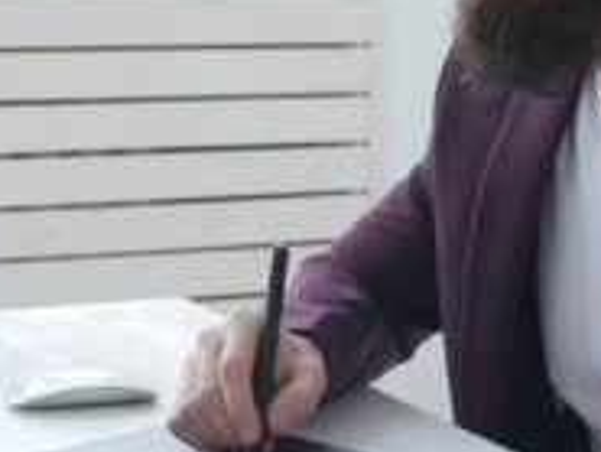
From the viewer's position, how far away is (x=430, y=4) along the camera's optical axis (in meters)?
3.23

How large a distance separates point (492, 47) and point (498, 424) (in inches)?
12.0

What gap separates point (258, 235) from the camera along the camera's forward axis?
318 centimetres

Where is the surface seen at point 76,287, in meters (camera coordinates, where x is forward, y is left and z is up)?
(3.03, 0.35, -0.10)

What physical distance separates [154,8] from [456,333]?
1.51 metres

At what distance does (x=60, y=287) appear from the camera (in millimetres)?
3008

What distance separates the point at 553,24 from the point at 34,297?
1666mm

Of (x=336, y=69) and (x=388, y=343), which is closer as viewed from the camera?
(x=388, y=343)

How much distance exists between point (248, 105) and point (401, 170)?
1.03 feet

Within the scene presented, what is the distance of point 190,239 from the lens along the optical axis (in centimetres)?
311

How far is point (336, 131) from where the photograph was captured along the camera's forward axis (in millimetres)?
3193

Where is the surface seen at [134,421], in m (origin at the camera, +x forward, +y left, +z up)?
(1.46, 0.13, -0.15)

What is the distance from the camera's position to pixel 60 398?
1.47 meters

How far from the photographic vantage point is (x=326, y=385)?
1.48 m

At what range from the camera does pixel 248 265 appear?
318cm

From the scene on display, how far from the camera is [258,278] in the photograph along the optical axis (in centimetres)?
321

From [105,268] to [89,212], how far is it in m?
0.10

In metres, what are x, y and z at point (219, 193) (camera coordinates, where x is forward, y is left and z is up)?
(3.12, 0.13, 0.05)

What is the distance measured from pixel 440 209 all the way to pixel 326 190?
157cm
